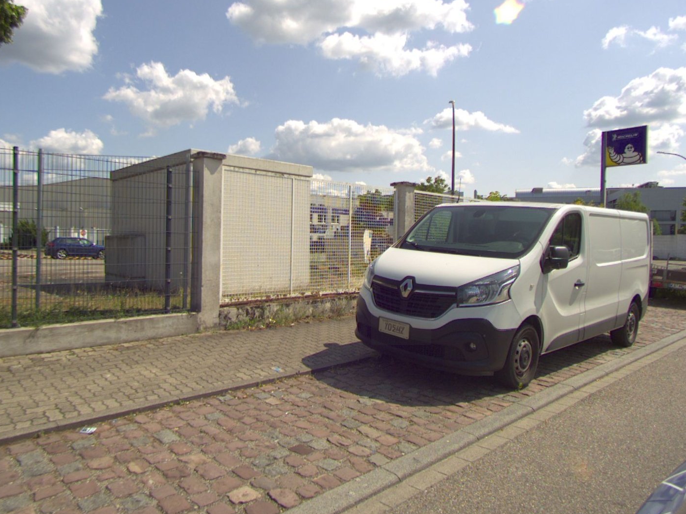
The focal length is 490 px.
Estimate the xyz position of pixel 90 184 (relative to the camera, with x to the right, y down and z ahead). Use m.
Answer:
(-3.33, -0.92, 6.05)

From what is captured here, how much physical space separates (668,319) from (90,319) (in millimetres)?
10683

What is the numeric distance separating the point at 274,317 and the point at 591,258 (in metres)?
4.25

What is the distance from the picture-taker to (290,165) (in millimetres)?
10226

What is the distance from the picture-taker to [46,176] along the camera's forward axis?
5925 mm

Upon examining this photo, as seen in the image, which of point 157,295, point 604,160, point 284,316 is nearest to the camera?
point 284,316

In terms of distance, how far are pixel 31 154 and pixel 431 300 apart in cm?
522

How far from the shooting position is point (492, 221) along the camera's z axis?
7.20 meters

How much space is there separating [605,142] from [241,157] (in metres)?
18.7

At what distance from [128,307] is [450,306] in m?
4.74

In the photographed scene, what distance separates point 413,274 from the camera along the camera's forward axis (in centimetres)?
520

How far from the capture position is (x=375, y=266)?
19.1 feet

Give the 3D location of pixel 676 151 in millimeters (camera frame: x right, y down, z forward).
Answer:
(21927, -6758, 34782)

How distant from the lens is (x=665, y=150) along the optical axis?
35446mm

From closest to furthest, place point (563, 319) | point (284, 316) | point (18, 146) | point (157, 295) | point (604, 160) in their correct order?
point (18, 146)
point (563, 319)
point (284, 316)
point (157, 295)
point (604, 160)

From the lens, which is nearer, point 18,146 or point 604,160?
point 18,146

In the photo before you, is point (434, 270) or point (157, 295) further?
point (157, 295)

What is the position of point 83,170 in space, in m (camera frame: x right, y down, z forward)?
(-2.98, -0.95, 5.27)

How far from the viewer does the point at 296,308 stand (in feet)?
25.2

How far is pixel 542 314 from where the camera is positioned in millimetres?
5374

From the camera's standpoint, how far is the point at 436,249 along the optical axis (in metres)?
5.73

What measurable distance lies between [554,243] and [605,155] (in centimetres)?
1844

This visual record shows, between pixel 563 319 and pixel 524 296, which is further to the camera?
pixel 563 319
